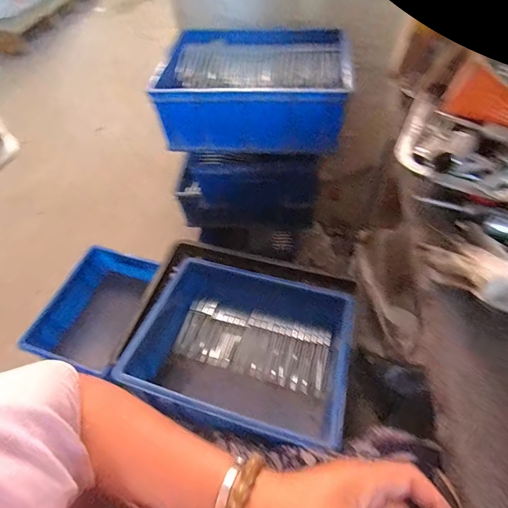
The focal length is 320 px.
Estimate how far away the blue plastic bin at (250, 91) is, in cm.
72.5
